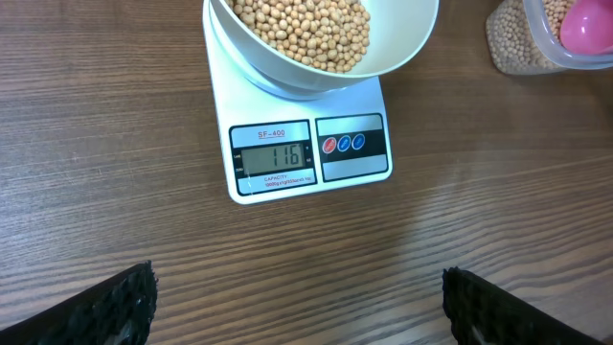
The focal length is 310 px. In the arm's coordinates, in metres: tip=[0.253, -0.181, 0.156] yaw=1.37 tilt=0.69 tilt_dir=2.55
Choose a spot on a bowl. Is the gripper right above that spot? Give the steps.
Bowl: pixel (403, 18)
Spot straight below the gripper: (243, 248)
Error right in the image ~ 0.106 m
Error up in the image ~ 0.179 m
Image right, in the arm's axes = (cos(yaw), sin(yaw)) = (cos(1.37), sin(1.37)) = (0.199, 0.980)
Image up, in the arm's axes = (-sin(yaw), cos(yaw)) = (-0.980, 0.199)
Move = error right * image right + error up * image up = 0.106 * (0.199, 0.980) + 0.179 * (-0.980, 0.199) = (-0.154, 0.140) m
Target = tip + move = (0.253, -0.181) + (-0.154, 0.140) = (0.099, -0.041) m
Distance to move = sqrt((-0.154)**2 + 0.140**2) = 0.208 m
Lined up (within 0.02 m)? 0.208 >= 0.02, so no
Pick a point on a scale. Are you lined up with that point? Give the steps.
Scale: pixel (305, 138)
Spot straight below the gripper: (243, 248)
Error right in the image ~ 0.045 m
Error up in the image ~ 0.092 m
Image right, in the arm's axes = (cos(yaw), sin(yaw)) = (cos(1.37), sin(1.37)) = (0.199, 0.980)
Image up, in the arm's axes = (-sin(yaw), cos(yaw)) = (-0.980, 0.199)
Move = error right * image right + error up * image up = 0.045 * (0.199, 0.980) + 0.092 * (-0.980, 0.199) = (-0.081, 0.062) m
Target = tip + move = (0.253, -0.181) + (-0.081, 0.062) = (0.172, -0.119) m
Distance to move = sqrt((-0.081)**2 + 0.062**2) = 0.102 m
Lined up (within 0.02 m)? 0.102 >= 0.02, so no
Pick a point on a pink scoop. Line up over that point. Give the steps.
Pink scoop: pixel (586, 34)
Spot straight below the gripper: (243, 248)
Error right in the image ~ 0.360 m
Error up in the image ~ 0.232 m
Image right, in the arm's axes = (cos(yaw), sin(yaw)) = (cos(1.37), sin(1.37)) = (0.199, 0.980)
Image up, in the arm's axes = (-sin(yaw), cos(yaw)) = (-0.980, 0.199)
Move = error right * image right + error up * image up = 0.360 * (0.199, 0.980) + 0.232 * (-0.980, 0.199) = (-0.156, 0.399) m
Target = tip + move = (0.253, -0.181) + (-0.156, 0.399) = (0.097, 0.218) m
Distance to move = sqrt((-0.156)**2 + 0.399**2) = 0.428 m
Already lined up (within 0.02 m)? 0.428 >= 0.02, so no
